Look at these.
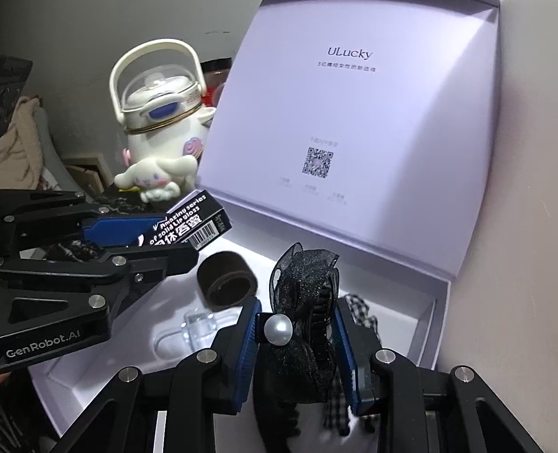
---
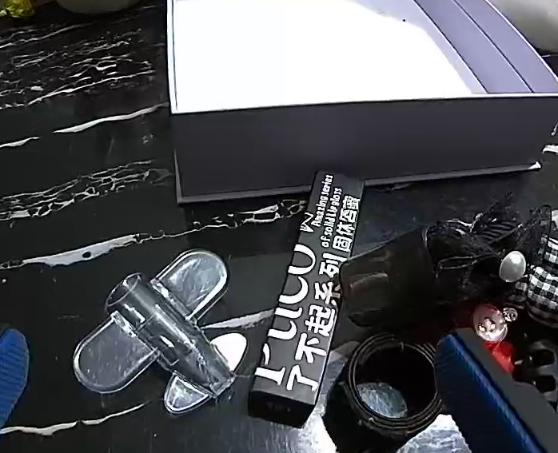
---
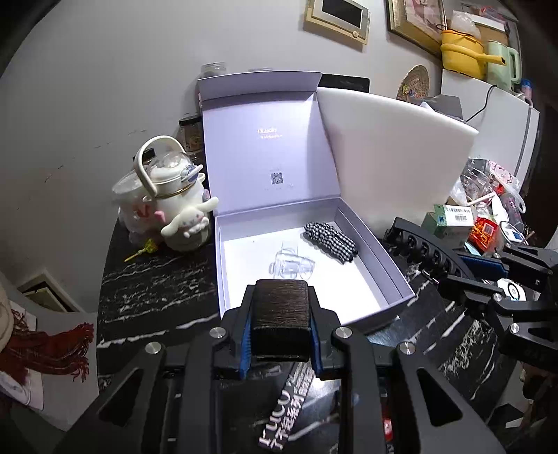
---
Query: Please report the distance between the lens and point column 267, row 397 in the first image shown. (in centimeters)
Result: It's roughly 13.7 cm from the lens.
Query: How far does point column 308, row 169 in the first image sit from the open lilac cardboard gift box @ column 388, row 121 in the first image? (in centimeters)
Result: About 6.4 cm, straight-line.
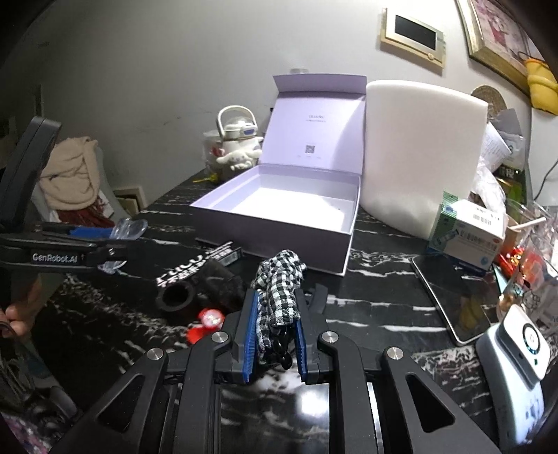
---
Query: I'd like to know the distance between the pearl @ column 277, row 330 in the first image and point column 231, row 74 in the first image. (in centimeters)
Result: I'd say 22.4 cm.
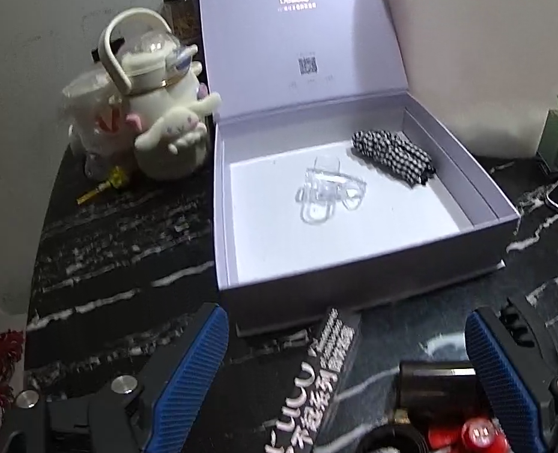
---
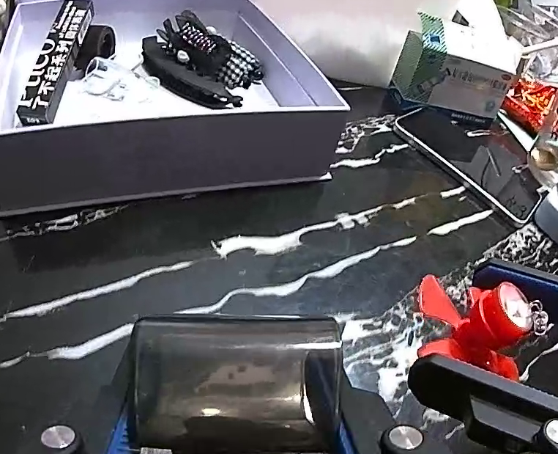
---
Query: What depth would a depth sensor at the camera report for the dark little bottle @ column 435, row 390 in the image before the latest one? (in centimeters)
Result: It's 17.4 cm away.
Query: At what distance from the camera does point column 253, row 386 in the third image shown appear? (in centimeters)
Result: About 19.6 cm.
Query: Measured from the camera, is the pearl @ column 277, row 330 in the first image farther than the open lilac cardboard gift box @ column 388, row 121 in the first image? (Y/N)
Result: N
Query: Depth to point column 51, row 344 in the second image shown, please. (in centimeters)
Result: 19.6 cm.
